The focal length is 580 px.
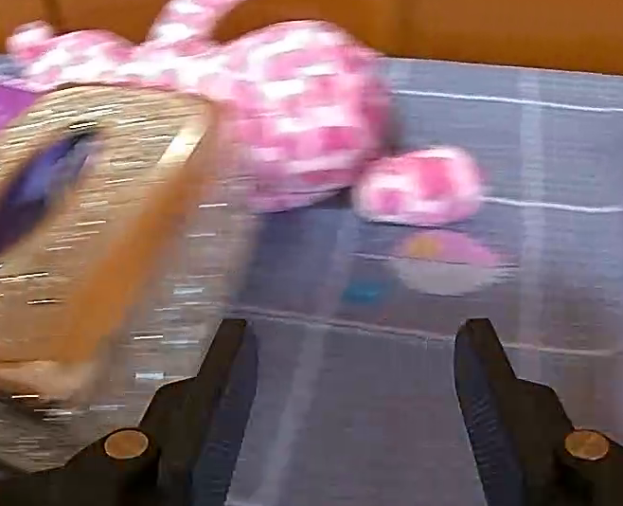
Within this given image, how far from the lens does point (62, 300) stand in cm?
18.2

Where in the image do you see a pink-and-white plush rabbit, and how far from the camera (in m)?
[293, 95], 0.267 m

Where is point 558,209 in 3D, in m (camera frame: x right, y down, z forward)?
(0.150, -0.024, 0.332)

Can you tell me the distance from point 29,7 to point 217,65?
43.3 cm

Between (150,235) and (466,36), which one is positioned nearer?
(150,235)

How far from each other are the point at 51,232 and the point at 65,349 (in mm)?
50

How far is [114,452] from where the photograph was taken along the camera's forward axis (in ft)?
0.281

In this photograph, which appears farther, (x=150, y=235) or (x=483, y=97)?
(x=483, y=97)

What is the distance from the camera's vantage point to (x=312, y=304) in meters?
0.304

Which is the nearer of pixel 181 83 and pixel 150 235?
pixel 150 235

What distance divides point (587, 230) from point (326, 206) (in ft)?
0.523

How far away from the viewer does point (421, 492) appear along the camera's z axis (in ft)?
0.751

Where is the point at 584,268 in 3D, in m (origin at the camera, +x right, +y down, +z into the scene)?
(0.151, 0.012, 0.299)

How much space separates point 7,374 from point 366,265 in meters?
0.203

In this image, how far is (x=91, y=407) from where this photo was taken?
0.578 ft

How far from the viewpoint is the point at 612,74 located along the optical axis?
1.378 ft

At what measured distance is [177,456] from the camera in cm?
8.7

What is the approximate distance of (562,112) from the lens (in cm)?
39.4
